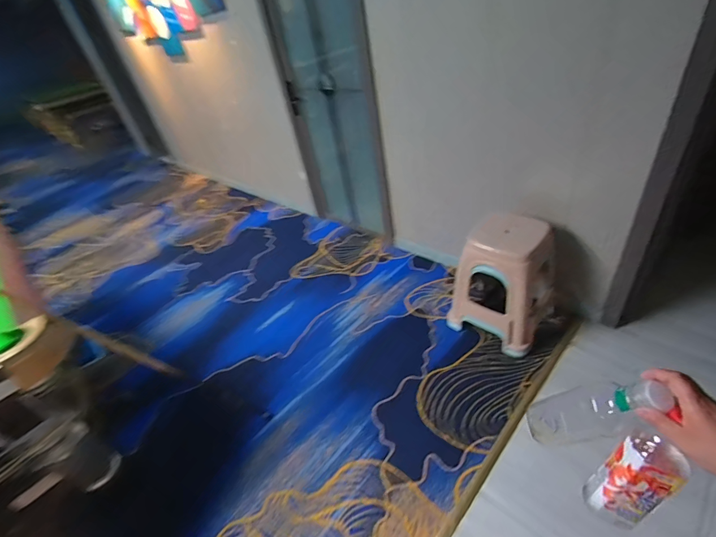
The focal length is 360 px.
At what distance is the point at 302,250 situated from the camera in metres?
2.62

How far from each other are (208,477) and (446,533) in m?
0.93

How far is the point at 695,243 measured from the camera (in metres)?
1.71

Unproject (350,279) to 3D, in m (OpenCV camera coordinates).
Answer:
(-0.045, 0.071, 2.324)

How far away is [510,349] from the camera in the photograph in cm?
162.5

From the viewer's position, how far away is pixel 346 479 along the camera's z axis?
1372 mm

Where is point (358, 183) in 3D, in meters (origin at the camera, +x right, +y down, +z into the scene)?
(0.006, -0.572, 2.434)

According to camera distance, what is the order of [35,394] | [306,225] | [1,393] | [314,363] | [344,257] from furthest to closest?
[306,225] → [344,257] → [314,363] → [35,394] → [1,393]

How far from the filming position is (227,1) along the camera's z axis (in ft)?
7.42

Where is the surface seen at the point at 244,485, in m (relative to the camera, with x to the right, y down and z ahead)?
(-0.447, 0.850, 1.420)

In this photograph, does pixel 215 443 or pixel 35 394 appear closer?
pixel 35 394

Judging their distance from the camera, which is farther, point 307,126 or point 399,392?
point 307,126

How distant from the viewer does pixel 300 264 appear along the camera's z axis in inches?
97.39

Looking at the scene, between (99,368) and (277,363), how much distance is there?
2.653 ft

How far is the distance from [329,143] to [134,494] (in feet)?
6.82

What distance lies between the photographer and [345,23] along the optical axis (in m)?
1.83

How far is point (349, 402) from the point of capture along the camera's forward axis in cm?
164.5

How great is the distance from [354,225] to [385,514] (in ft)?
5.88

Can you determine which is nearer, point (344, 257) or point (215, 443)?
point (215, 443)

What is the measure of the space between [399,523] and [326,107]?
2090 millimetres

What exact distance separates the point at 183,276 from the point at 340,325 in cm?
138.0

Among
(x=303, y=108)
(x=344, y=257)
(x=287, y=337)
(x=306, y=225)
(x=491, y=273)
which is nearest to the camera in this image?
(x=491, y=273)

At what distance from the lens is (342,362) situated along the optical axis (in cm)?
177.3
